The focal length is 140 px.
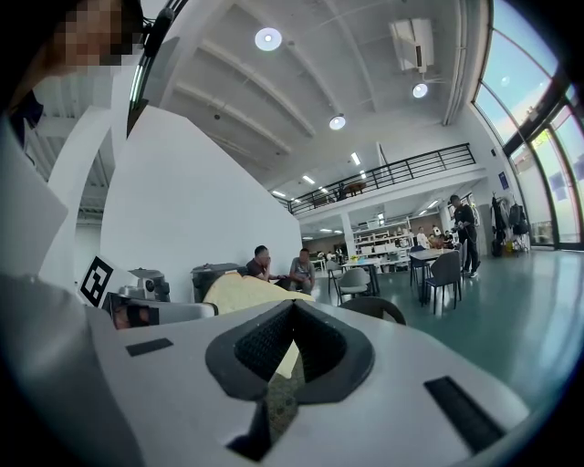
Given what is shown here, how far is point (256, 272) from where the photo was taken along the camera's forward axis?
198.9cm

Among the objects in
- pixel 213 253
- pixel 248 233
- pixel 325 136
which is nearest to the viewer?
pixel 213 253

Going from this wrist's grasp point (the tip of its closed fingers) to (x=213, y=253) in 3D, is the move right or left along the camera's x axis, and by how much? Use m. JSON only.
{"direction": "left", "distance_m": 1.095}

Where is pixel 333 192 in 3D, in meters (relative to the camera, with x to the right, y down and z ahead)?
(1.576, -1.560, 5.223)

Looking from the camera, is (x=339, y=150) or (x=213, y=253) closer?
(x=213, y=253)

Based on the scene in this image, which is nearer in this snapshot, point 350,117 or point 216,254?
point 216,254

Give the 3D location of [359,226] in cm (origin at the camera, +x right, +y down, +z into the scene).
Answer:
(291.3, -25.6, 580.6)

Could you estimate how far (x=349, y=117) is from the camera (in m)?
3.959

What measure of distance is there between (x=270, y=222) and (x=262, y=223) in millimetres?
252

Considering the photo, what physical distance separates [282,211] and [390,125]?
205.15 inches

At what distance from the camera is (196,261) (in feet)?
4.981

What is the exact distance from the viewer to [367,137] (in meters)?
4.300

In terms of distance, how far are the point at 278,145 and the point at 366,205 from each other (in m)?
4.102

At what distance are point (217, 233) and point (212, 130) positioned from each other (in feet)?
14.991

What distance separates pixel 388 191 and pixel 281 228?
358.5 cm

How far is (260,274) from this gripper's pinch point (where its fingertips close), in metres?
2.042

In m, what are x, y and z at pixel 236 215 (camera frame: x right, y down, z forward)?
(-0.956, -0.282, 2.224)

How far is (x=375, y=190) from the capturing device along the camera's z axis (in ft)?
13.344

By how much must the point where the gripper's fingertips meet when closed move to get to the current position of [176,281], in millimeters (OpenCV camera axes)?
(-1322, 505, 1140)

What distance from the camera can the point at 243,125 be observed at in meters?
4.044

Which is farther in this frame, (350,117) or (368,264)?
(350,117)

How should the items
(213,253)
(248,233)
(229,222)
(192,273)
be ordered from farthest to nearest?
(248,233)
(229,222)
(213,253)
(192,273)

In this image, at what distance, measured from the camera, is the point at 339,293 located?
199.4cm

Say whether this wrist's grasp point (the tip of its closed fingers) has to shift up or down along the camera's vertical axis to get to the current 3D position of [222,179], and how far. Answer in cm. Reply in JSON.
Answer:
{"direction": "up", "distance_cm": 96.3}

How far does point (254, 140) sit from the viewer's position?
474.5 cm

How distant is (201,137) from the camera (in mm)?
1871

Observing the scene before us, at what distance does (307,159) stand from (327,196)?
1.838 metres
